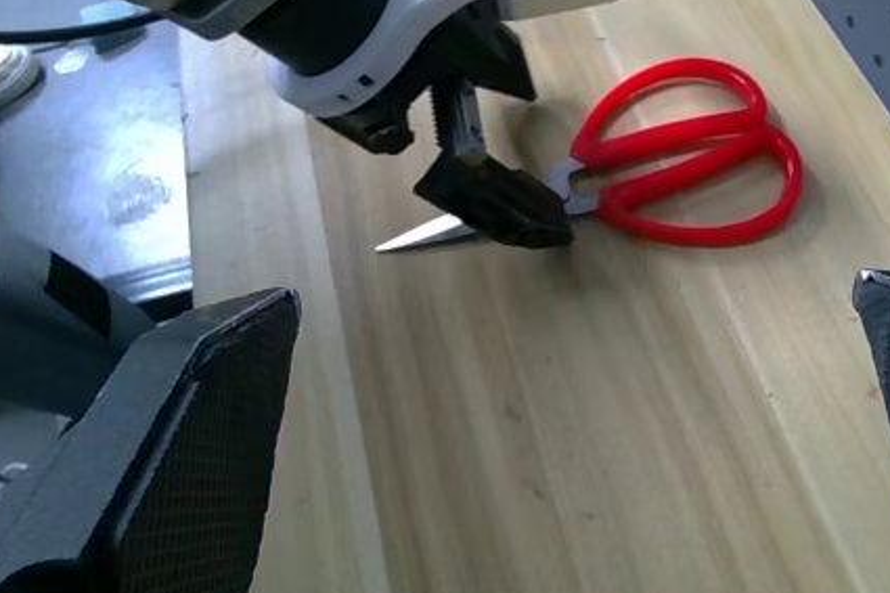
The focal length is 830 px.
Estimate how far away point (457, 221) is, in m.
0.325
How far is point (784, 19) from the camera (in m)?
0.374
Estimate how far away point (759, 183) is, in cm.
32.8
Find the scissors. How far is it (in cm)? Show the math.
Pixel: (731, 139)
Opposite edges: (600, 216), (767, 115)
Span in pixels = √((767 - 600)² + (216 - 115)²) = 195 px
True span ≈ 8.2 cm
Distance from the camera = focal length × true span / span in pixels = 830 × 8.2 / 195 = 34.9 cm
